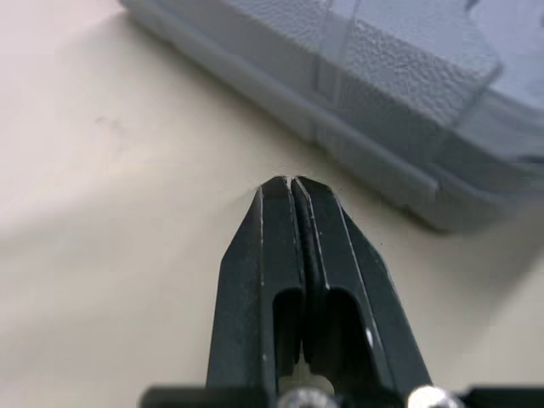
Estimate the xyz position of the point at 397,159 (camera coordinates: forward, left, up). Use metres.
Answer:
(0.078, -0.030, 0.011)

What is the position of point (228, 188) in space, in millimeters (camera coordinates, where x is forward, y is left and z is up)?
(111, 14, 5)

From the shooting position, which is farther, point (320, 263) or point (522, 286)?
point (522, 286)

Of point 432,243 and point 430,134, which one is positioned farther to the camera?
point 432,243

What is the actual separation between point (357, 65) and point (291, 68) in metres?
0.02

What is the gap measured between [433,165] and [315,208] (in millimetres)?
28

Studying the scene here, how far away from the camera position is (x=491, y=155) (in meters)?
0.06

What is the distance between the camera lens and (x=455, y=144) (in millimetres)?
65

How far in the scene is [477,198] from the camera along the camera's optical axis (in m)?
0.07

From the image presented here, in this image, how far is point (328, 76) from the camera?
0.255ft

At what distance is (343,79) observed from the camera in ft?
0.24

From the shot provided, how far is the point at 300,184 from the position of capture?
0.08 metres

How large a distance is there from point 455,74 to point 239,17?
56mm

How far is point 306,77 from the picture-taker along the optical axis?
84 mm

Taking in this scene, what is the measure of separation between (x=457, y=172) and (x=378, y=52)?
0.03 m

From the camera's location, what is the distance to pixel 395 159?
78 millimetres

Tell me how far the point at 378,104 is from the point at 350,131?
0.01m

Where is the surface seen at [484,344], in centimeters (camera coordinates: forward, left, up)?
(8.3, -5.4, -3.5)

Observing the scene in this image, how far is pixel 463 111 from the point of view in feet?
0.20

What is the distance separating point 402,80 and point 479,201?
0.03 metres

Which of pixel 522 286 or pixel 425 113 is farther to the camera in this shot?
pixel 522 286
